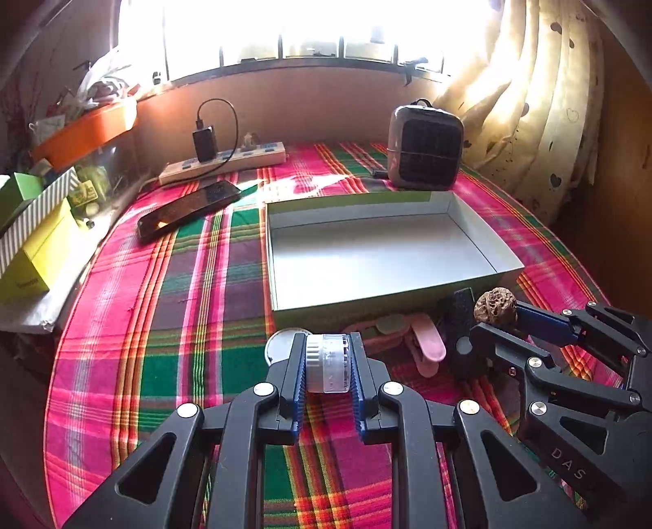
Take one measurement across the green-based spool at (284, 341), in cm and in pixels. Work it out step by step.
Physical size ≈ 3.0 cm
Edges: (265, 362), (298, 327)
Size in the image = sqrt((298 - 265)^2 + (362 - 327)^2) = 48 px
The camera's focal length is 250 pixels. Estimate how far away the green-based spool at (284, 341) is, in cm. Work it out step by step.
Distance = focal length * physical size / size in the image = 250 * 3.0 / 48 = 15.6 cm
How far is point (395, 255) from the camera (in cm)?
25.0
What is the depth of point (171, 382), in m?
0.153
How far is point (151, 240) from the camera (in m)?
0.271
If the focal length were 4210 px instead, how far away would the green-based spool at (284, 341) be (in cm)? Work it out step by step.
Distance = focal length * physical size / size in the image = 4210 * 3.0 / 48 = 263.1 cm
